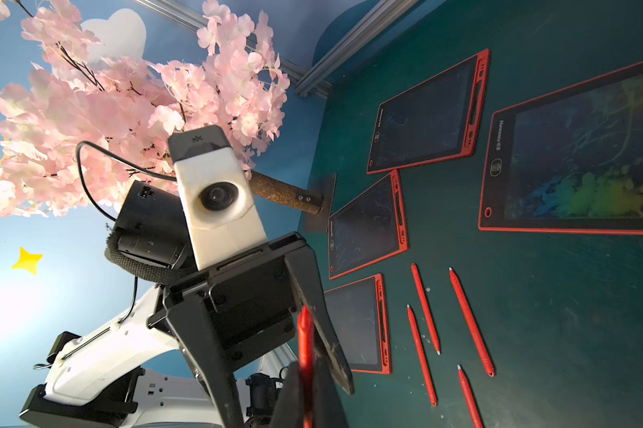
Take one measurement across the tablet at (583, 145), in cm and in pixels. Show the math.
Actual span ≈ 14.4 cm
Endpoints: (583, 82), (583, 233)
Apparent span = 233 - 82 = 151 px
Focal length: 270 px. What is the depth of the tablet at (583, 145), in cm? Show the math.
Depth = focal length × actual span / apparent span = 270 × 14.4 / 151 = 25.7 cm
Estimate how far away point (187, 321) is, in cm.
15.0
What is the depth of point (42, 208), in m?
0.422
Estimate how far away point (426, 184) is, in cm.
42.2
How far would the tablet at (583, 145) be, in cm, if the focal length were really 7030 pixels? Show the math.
Depth = focal length × actual span / apparent span = 7030 × 14.4 / 151 = 670.4 cm
